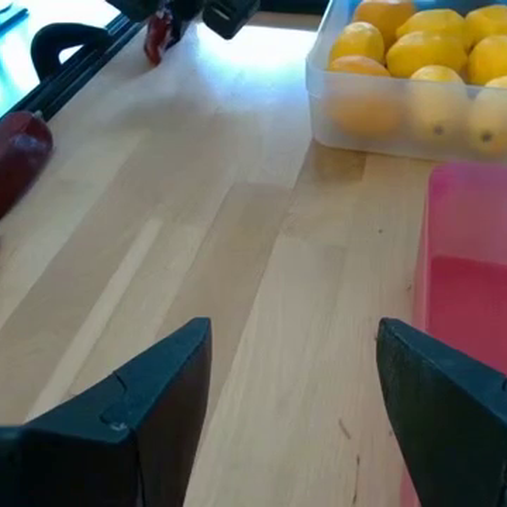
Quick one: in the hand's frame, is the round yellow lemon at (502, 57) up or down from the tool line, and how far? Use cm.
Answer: 8.4 centimetres up
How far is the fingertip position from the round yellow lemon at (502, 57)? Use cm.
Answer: roughly 37.6 centimetres
